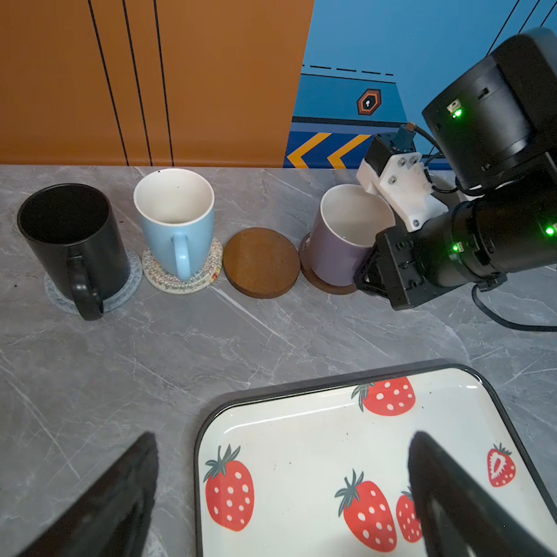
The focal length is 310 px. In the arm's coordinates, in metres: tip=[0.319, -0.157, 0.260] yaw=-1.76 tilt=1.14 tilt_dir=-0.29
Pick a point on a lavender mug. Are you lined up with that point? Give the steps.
Lavender mug: pixel (334, 253)
Going straight down, the gripper lands at: (228, 507)
Error right in the picture ~ 0.090 m
Error up in the picture ~ 0.214 m
Picture right, in the arm's axes = (cos(yaw), sin(yaw)) = (cos(-1.76), sin(-1.76)) = (-0.188, -0.982)
Picture up, in the arm's axes = (-sin(yaw), cos(yaw)) = (0.982, -0.188)
Move = error right * picture right + error up * picture up = 0.090 * (-0.188, -0.982) + 0.214 * (0.982, -0.188) = (0.193, -0.129) m
New position = tip + move = (0.319, -0.157) + (0.193, -0.129) = (0.512, -0.286) m
Distance to move = sqrt(0.193**2 + (-0.129)**2) = 0.232 m
Lined up (within 0.02 m)? 0.232 >= 0.02, so no
